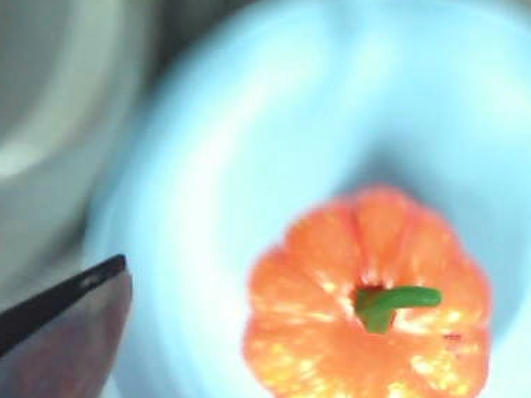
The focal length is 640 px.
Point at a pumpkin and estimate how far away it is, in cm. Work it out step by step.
Location: (368, 336)
Edge pixels: (274, 395), (466, 255)
Span in the image = √((466 − 274)² + (395 − 255)²) = 238 px
Real span ≈ 7.0 cm
Depth = focal length × real span ÷ span in the image = 640 × 7.0 ÷ 238 = 18.8 cm
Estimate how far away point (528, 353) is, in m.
0.23
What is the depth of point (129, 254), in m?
0.23
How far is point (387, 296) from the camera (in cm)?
16.9
